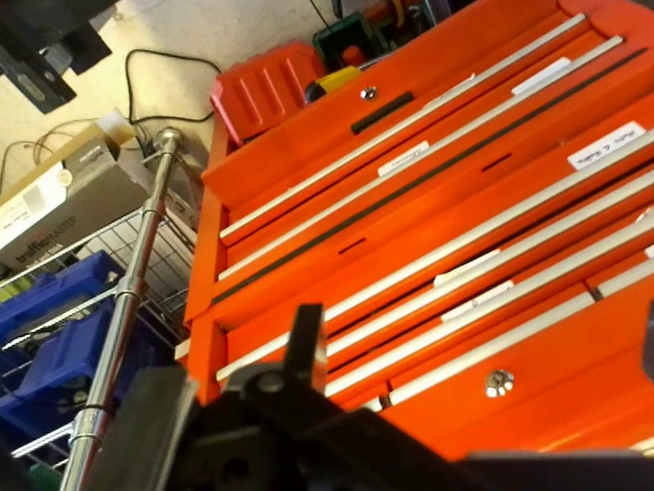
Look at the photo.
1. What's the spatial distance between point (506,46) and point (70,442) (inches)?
approx 26.0 inches
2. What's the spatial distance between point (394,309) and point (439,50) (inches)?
approx 15.2 inches
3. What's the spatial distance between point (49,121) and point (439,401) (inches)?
approx 42.0 inches
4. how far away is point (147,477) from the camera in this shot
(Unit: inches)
Depth: 3.6 inches.
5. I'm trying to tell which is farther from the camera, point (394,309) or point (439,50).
Point (439,50), by depth.
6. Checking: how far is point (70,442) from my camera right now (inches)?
Somewhere near 24.2 inches.
